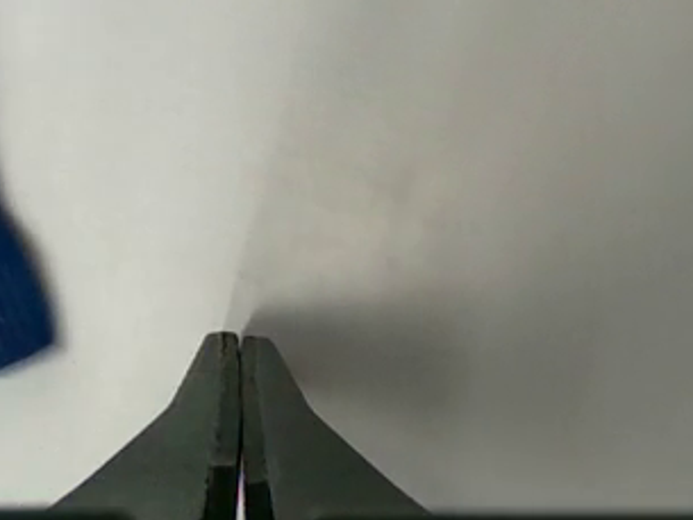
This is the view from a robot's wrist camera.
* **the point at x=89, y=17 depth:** 16 cm
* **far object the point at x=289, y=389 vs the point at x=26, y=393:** the point at x=26, y=393
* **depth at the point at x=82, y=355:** 17 cm
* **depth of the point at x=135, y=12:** 15 cm
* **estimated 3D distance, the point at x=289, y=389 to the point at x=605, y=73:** 6 cm
